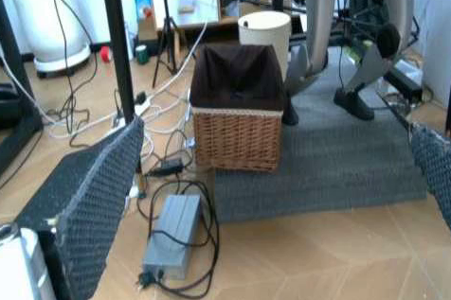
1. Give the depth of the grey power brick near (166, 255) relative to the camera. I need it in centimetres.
96.1
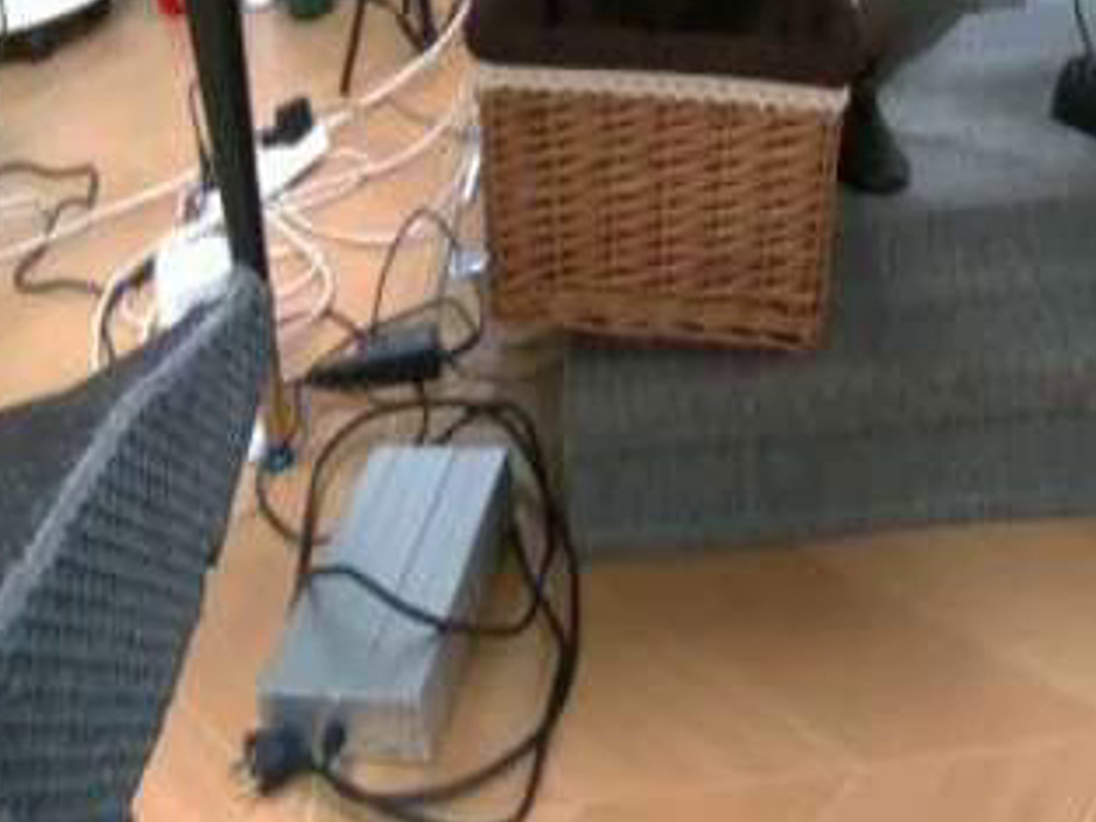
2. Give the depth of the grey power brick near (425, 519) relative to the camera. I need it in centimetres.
97.7
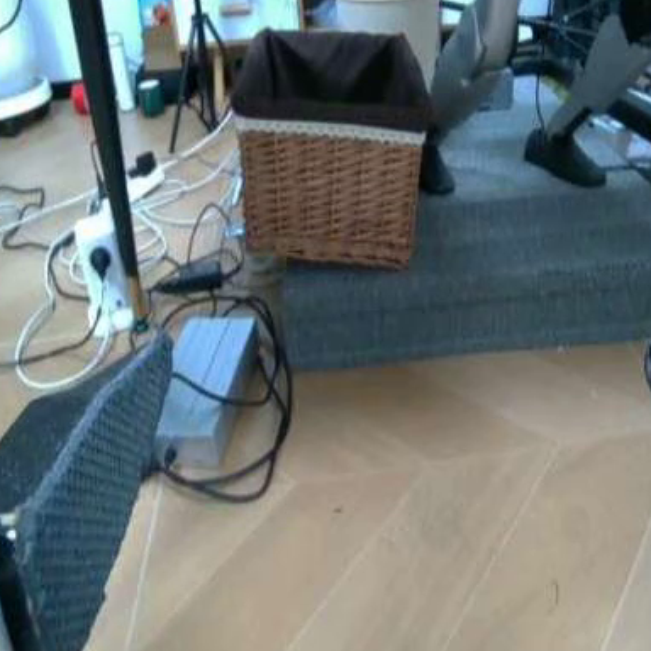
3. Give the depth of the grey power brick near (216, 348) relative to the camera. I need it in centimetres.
96.0
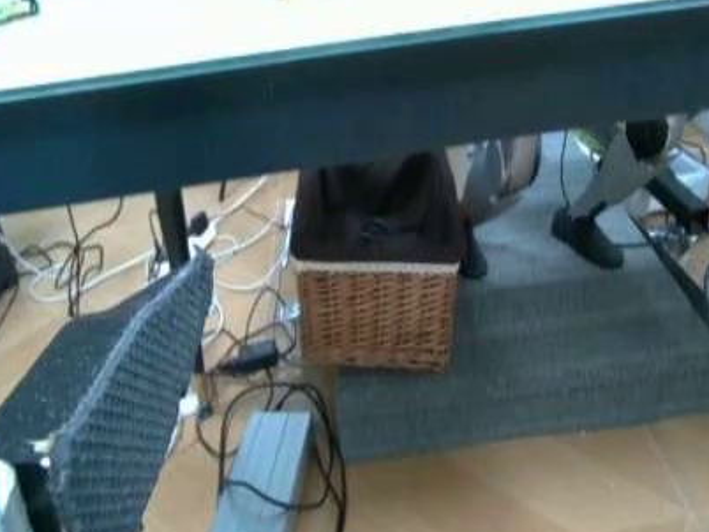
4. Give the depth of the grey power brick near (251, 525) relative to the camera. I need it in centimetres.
99.9
